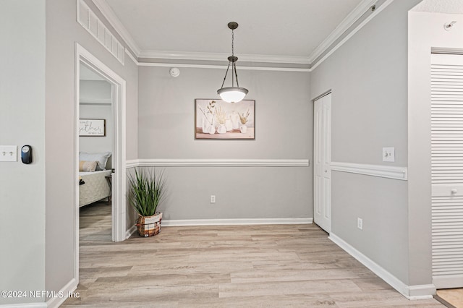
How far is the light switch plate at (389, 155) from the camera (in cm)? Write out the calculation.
Endpoints: (388, 147), (388, 162)
Real size ≈ 13.0 cm
Apparent size = 162 - 147 = 15 px
Focal length ≈ 230 px
Depth = focal length · real size / apparent size = 230 · 13.0 / 15 = 199.3 cm
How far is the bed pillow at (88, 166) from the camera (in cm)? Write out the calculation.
Endpoints: (78, 165), (96, 166)
Real size ≈ 36.7 cm
Apparent size = √((96 - 78)² + (166 - 165)²) = 18 px
Depth = focal length · real size / apparent size = 230 · 36.7 / 18 = 468.9 cm
